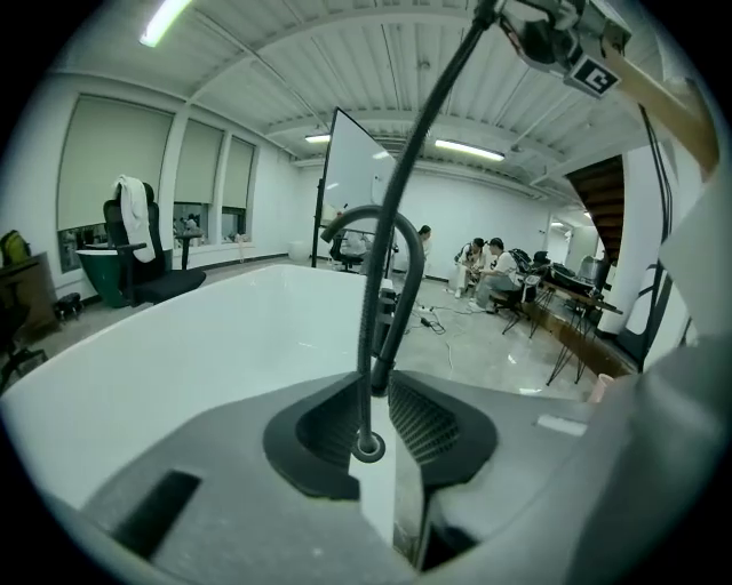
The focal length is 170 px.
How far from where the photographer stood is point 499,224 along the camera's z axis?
340.0 cm

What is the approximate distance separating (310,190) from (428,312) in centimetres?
419.2

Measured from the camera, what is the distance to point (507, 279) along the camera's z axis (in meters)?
2.180

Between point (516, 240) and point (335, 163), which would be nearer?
point (335, 163)

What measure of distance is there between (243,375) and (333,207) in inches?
44.97

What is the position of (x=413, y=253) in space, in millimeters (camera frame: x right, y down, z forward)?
(67, -60, 271)

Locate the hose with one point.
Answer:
[413, 138]

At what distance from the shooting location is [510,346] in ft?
4.907

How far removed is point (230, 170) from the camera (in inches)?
93.20

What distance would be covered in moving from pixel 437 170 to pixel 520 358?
3.824 metres

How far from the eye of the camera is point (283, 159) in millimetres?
3354

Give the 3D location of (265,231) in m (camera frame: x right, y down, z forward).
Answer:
(-2.485, -1.379, 3.560)

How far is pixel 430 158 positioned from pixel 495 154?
69.07 inches

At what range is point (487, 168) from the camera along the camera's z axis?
9.931 feet

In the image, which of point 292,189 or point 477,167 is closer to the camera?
point 477,167

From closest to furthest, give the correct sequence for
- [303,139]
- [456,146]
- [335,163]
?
[335,163]
[456,146]
[303,139]

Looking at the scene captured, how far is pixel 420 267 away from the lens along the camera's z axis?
0.270 meters

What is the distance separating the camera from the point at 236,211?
9.362ft
